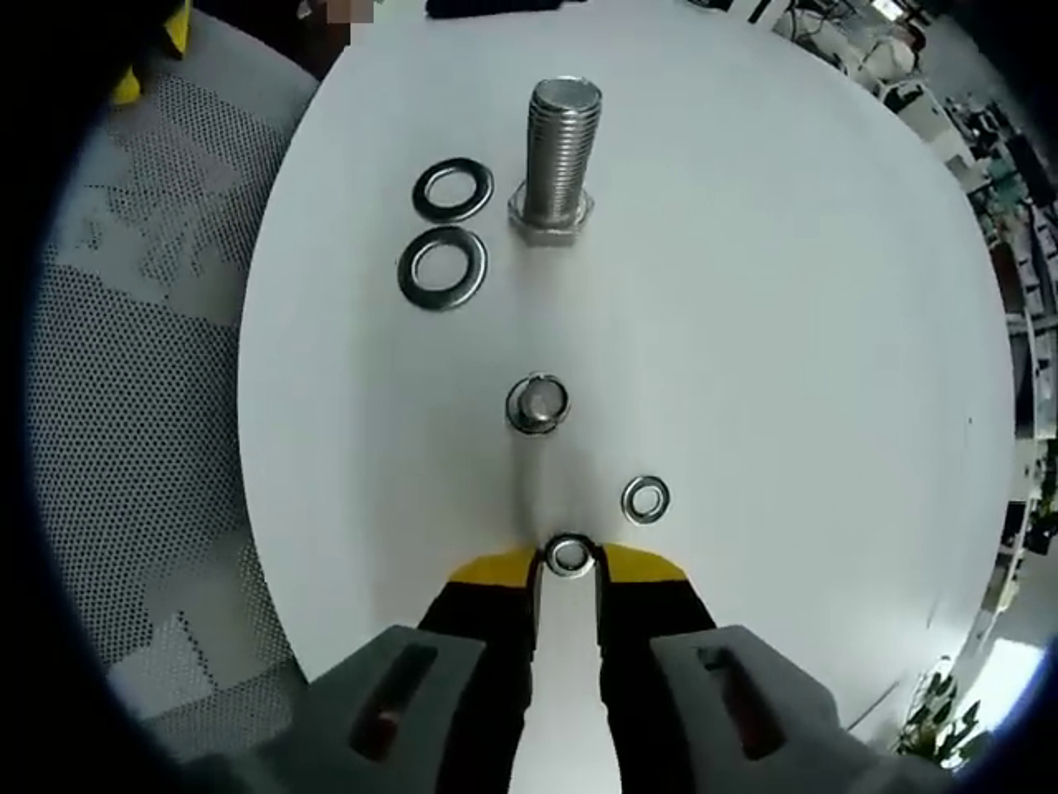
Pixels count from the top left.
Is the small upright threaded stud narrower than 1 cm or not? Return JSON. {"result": false}
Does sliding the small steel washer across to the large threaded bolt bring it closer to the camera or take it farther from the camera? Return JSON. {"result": "closer"}
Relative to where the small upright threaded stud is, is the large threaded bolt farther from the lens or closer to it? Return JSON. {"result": "closer"}
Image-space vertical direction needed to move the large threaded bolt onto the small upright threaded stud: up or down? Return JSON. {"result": "down"}
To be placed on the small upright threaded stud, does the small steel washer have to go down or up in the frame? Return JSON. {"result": "up"}
